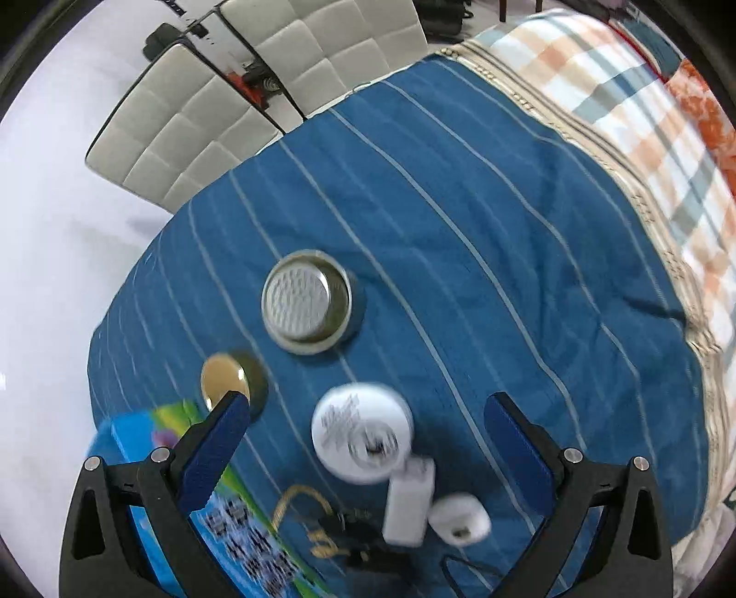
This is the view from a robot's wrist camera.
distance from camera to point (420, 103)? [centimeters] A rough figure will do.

23

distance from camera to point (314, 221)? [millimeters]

247

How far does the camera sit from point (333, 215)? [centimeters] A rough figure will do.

24

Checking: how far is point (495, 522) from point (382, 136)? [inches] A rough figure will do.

15

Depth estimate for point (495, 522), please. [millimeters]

176

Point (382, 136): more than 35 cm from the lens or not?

no

